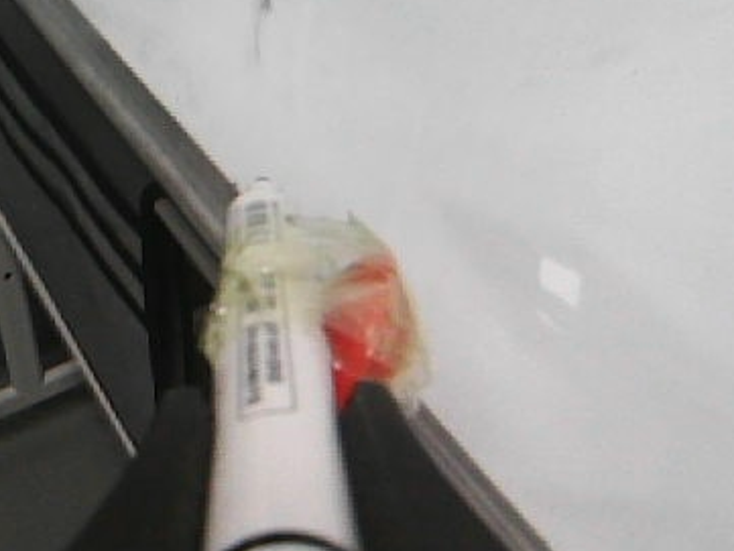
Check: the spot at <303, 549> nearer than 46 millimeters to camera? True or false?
false
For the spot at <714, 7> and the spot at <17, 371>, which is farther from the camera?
the spot at <17, 371>
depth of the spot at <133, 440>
775 millimeters
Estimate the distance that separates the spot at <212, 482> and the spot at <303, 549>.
12 millimeters
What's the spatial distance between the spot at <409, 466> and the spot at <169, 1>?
332 millimeters
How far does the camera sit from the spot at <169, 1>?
389 millimeters
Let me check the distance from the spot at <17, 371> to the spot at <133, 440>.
555 millimeters
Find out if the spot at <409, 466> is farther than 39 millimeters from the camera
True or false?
true
